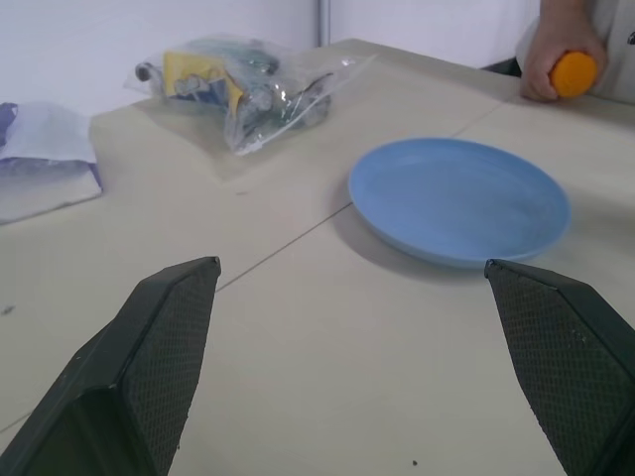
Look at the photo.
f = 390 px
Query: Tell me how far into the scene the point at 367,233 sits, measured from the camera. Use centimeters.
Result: around 33.9 cm
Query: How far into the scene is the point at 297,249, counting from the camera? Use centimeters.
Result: around 32.4 cm
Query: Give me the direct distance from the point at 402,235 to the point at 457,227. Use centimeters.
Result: around 5.0 cm
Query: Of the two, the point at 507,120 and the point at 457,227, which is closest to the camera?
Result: the point at 457,227
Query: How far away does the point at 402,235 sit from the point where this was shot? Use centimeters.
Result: around 32.7 cm
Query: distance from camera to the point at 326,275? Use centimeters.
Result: around 30.1 cm
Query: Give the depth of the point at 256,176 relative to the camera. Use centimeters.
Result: around 41.7 cm
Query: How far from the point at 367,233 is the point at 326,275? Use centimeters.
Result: around 6.2 cm
